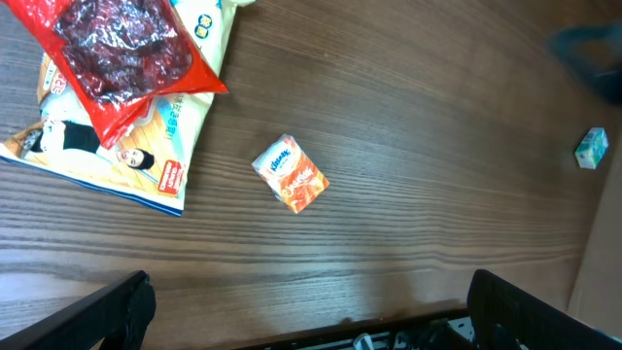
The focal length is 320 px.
**Is the 3 centimeters finger gap too small to fit the small orange pack?**
Yes

**I need the red bag at <118, 44> at the small orange pack. Do I move it left or right in the picture?**
Right

**Quick one: is the red bag at <118, 44> closer to the lens than the small orange pack, or farther?**
Closer

**Regarding the picture, is the small orange pack down or up from the red bag at <118, 44>?**
Down

